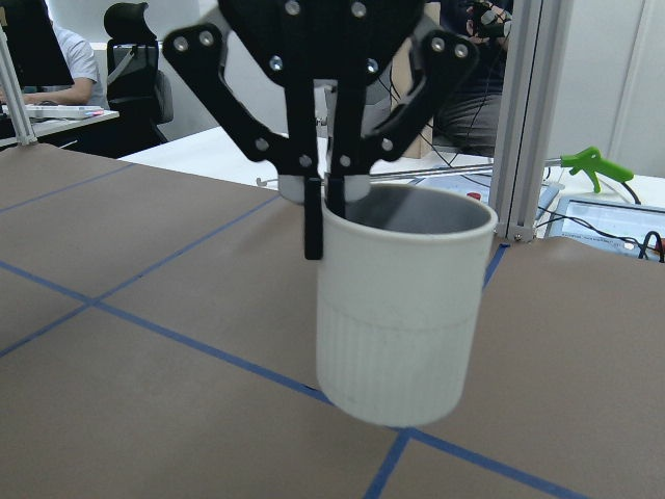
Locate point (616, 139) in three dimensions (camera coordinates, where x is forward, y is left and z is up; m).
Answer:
(2.244, -1.324, 0.506)

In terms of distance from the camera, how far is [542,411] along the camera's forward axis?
402mm

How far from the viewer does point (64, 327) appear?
524 millimetres

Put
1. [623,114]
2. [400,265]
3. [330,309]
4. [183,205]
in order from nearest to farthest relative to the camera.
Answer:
1. [400,265]
2. [330,309]
3. [183,205]
4. [623,114]

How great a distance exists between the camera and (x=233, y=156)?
1.436 meters

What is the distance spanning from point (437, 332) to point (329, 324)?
53mm

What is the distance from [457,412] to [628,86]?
2270 millimetres

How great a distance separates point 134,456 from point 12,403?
143 millimetres

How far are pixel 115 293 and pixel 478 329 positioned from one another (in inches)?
16.76

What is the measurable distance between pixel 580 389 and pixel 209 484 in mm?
320

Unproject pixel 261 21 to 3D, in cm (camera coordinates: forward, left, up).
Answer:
(19.8, 3.0, 9.3)

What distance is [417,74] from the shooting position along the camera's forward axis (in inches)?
8.70

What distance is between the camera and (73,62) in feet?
7.223

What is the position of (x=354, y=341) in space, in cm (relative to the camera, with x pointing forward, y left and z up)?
(23.0, -1.0, -4.5)

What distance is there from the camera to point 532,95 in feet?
1.895

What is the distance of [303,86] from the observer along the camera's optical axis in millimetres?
205

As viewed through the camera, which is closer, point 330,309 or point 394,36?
point 394,36

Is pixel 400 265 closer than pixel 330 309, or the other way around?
pixel 400 265

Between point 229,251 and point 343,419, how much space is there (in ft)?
1.137

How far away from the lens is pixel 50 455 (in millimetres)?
375

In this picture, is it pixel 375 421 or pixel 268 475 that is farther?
pixel 268 475

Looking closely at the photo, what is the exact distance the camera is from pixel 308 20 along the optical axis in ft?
0.645

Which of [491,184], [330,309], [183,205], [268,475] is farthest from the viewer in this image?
[183,205]
